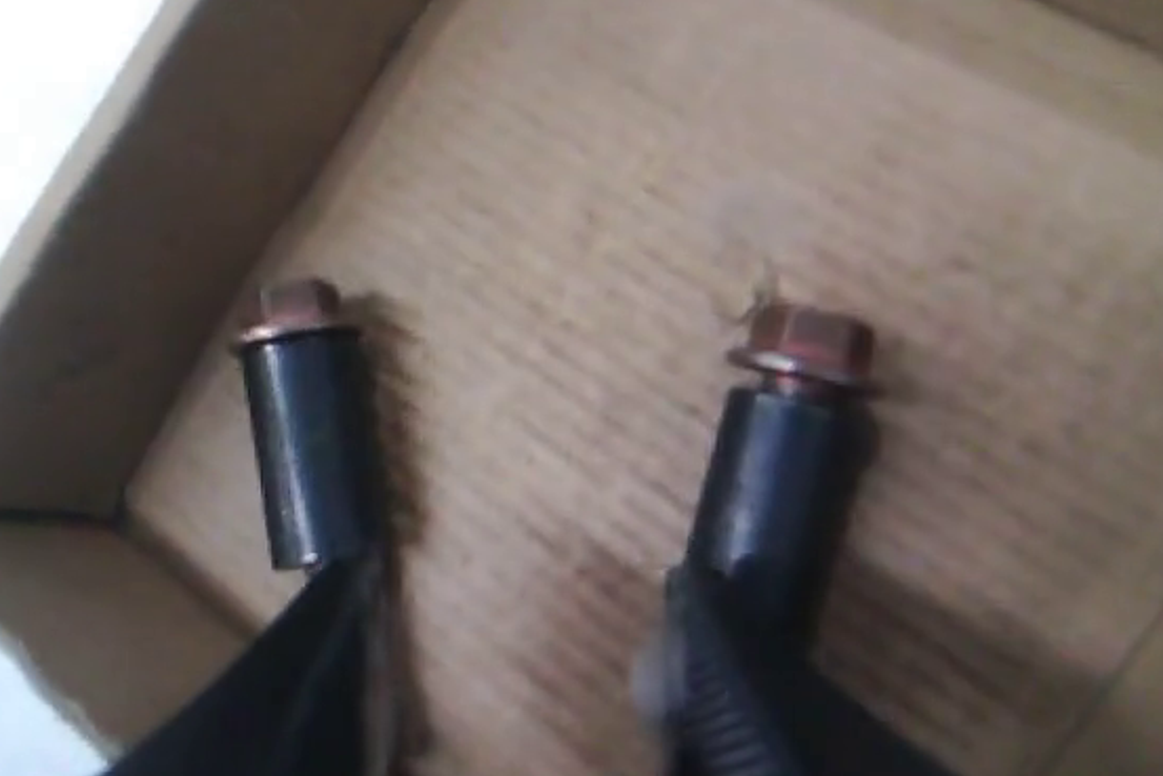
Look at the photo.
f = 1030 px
Could you tell me how long the rusty bolt seen at (810, 343) is in the real world? In centimeters, please. Reply in plain English.
About 1.6 centimeters, I think.
Between the rusty bolt seen at (810, 343) and the copper bolt seen at (301, 305), which is at greater depth? Reply in plain English.
My answer is the copper bolt.
Quick one: depth of the box? In centimeters, please. Reply in plain English.
It's roughly 16.5 centimeters from the lens.
